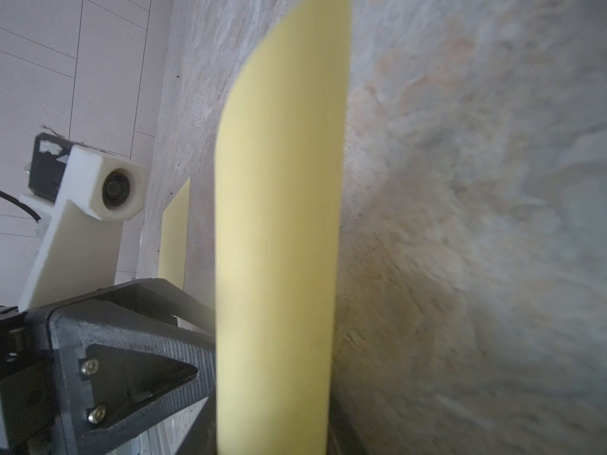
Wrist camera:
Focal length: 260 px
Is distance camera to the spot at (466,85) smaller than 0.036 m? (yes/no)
No.
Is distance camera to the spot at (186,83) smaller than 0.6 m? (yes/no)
Yes.
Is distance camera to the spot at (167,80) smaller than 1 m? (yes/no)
Yes.
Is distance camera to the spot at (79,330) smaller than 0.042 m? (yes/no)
No.
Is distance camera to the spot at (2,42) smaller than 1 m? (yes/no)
Yes.
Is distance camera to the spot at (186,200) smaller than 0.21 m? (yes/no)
No.
